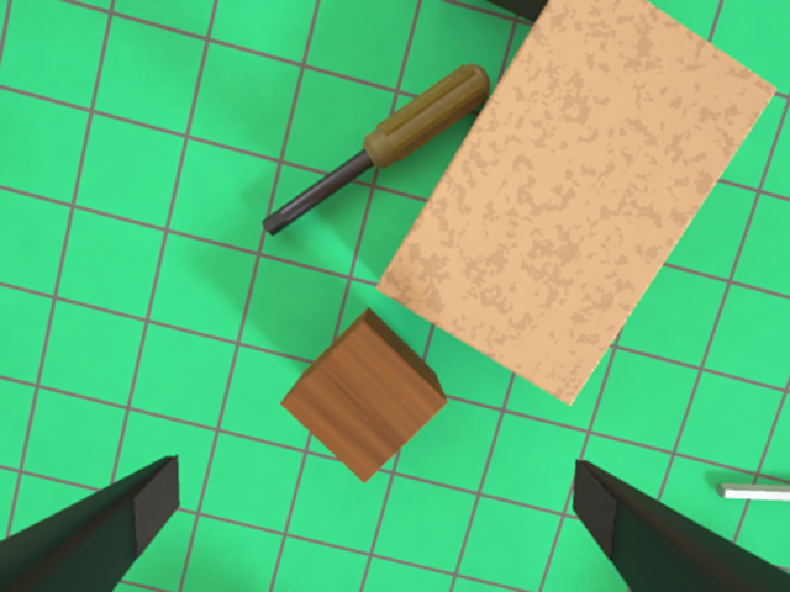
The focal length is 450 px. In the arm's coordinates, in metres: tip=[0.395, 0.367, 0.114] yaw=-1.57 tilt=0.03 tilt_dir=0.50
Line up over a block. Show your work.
Block: at (365, 395)
Spot straight below the gripper: (381, 422)
Offset right in the picture ≈ -0.006 m
Offset up in the picture ≈ 0.010 m
Picture right, in the arm's axes = (cos(yaw), sin(yaw)) = (cos(-1.57), sin(-1.57)) = (0.001, -1.000)
Picture up, in the arm's axes = (-sin(yaw), cos(yaw)) = (1.000, 0.001)
Move = offset right × picture right + offset up × picture up = -0.006 × (0.001, -1.000) + 0.010 × (1.000, 0.001) = (0.010, 0.006) m
New position = tip + move = (0.395, 0.367) + (0.010, 0.006) = (0.405, 0.373) m
Length of the move = √(0.010² + 0.006²) = 0.012 m
Lined up before moving (within 0.02 m)? 0.012 < 0.02, so yes
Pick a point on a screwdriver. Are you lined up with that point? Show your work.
Screwdriver: at (395, 138)
Spot straight below the gripper: (381, 422)
Offset right in the picture ≈ 0.003 m
Offset up in the picture ≈ 0.111 m
Picture right, in the arm's axes = (cos(yaw), sin(yaw)) = (cos(-1.57), sin(-1.57)) = (0.001, -1.000)
Picture up, in the arm's axes = (-sin(yaw), cos(yaw)) = (1.000, 0.001)
Move = offset right × picture right + offset up × picture up = 0.003 × (0.001, -1.000) + 0.111 × (1.000, 0.001) = (0.111, -0.003) m
New position = tip + move = (0.395, 0.367) + (0.111, -0.003) = (0.506, 0.364) m
Length of the move = √(0.111² + (-0.003)²) = 0.111 m
Lined up (within 0.02 m)? 0.111 ≥ 0.02, so no
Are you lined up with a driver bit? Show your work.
Driver bit: at (753, 491)
Spot straight below the gripper: (381, 422)
Offset right in the picture ≈ 0.177 m
Offset up in the picture ≈ -0.045 m
Picture right, in the arm's axes = (cos(yaw), sin(yaw)) = (cos(-1.57), sin(-1.57)) = (0.001, -1.000)
Picture up, in the arm's axes = (-sin(yaw), cos(yaw)) = (1.000, 0.001)
Move = offset right × picture right + offset up × picture up = 0.177 × (0.001, -1.000) + (-0.045) × (1.000, 0.001) = (-0.045, -0.177) m
New position = tip + move = (0.395, 0.367) + (-0.045, -0.177) = (0.350, 0.190) m
Length of the move = √((-0.045)² + (-0.177)²) = 0.183 m
Lined up (within 0.02 m)? 0.183 ≥ 0.02, so no
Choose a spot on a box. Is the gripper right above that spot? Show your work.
Box: at (574, 186)
Spot straight below the gripper: (381, 422)
Offset right in the picture ≈ 0.063 m
Offset up in the picture ≈ 0.087 m
Picture right, in the arm's axes = (cos(yaw), sin(yaw)) = (cos(-1.57), sin(-1.57)) = (0.001, -1.000)
Picture up, in the arm's axes = (-sin(yaw), cos(yaw)) = (1.000, 0.001)
Move = offset right × picture right + offset up × picture up = 0.063 × (0.001, -1.000) + 0.087 × (1.000, 0.001) = (0.087, -0.063) m
New position = tip + move = (0.395, 0.367) + (0.087, -0.063) = (0.482, 0.304) m
Length of the move = √(0.087² + (-0.063)²) = 0.107 m
Lined up (within 0.02 m)? 0.107 ≥ 0.02, so no
